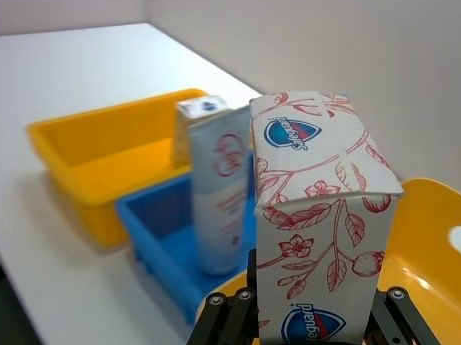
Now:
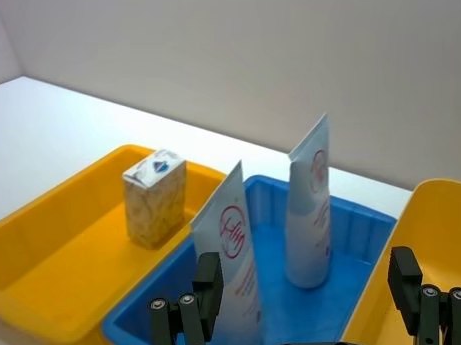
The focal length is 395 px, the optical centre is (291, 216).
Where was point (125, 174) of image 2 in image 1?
[179, 103]
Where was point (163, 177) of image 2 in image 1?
[208, 115]
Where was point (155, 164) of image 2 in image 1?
[205, 103]
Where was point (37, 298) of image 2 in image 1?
[87, 181]
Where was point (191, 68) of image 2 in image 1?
[274, 44]
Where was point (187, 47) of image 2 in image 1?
[275, 24]
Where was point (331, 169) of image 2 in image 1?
hidden
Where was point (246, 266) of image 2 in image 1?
[234, 190]
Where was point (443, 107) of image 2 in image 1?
out of view
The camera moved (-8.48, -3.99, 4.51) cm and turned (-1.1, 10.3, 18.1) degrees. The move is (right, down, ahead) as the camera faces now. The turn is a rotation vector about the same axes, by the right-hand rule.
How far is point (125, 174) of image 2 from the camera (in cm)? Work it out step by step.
In image 1: (179, 103)
Lens distortion: small
With the camera's turn undone = (179, 103) rotated by (1.1, -10.3, -18.1) degrees = (63, 141)
Parallax in x = 63 − 125 = -62 px
Pixels from centre = 63 − 291 = -228 px
Depth = (focal length × move right − pixels from centre × move ahead) ÷ parallax = (395 × (-8.48) − (-228) × 4.51) ÷ (-62) = (-3349.6 − (-1028.28)) ÷ (-62) = -2321.32 ÷ (-62) = 37.4 cm
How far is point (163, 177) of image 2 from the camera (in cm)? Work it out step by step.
In image 1: (208, 115)
Lens distortion: small
With the camera's turn undone = (208, 115) rotated by (1.1, -10.3, -18.1) degrees = (99, 145)
Parallax in x = 99 − 163 = -64 px
Pixels from centre = 99 − 291 = -192 px
Depth = (focal length × move right − pixels from centre × move ahead) ÷ parallax = (395 × (-8.48) − (-192) × 4.51) ÷ (-64) = (-3349.6 − (-865.92)) ÷ (-64) = -2483.68 ÷ (-64) = 38.8 cm
